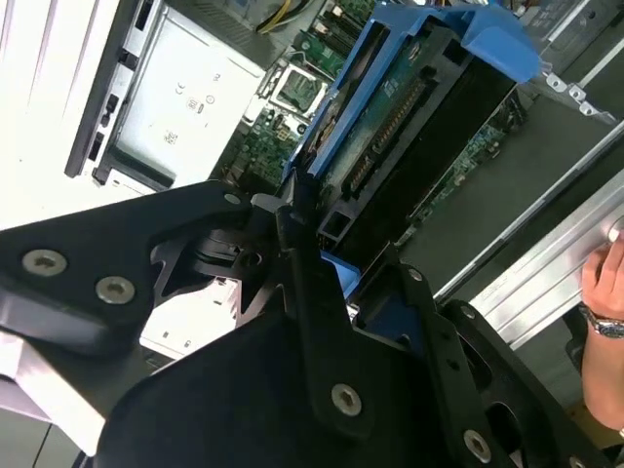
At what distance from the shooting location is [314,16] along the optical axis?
384mm

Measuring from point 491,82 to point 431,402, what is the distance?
3.26 inches

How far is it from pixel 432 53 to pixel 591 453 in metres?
0.102

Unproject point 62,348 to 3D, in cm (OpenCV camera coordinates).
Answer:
(-4.1, 1.9, 6.3)

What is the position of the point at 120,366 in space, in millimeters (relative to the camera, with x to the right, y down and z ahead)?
(-33, 23, 66)

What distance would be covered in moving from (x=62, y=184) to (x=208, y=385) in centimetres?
56.0

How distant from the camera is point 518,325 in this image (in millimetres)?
605

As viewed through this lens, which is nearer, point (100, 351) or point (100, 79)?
point (100, 351)

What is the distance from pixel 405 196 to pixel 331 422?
3.13 inches

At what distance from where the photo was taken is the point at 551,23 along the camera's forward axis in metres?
0.277

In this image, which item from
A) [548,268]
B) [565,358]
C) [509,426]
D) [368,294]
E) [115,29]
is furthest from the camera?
[565,358]

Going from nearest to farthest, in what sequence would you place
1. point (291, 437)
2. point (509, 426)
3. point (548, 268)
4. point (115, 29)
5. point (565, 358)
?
point (291, 437) → point (509, 426) → point (115, 29) → point (548, 268) → point (565, 358)

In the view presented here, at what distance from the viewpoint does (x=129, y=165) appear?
31.2 cm

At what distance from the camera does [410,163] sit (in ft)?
0.382

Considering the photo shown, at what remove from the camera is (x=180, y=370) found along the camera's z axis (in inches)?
2.48

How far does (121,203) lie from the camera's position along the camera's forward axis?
8.7 centimetres

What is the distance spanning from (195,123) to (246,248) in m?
0.220

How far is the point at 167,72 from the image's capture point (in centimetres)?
28.0

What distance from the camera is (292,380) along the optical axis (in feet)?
0.229

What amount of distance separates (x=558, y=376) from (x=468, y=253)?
2.043 m

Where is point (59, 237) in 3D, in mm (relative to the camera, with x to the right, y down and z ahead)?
(-47, 1, 71)

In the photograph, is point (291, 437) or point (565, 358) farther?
point (565, 358)
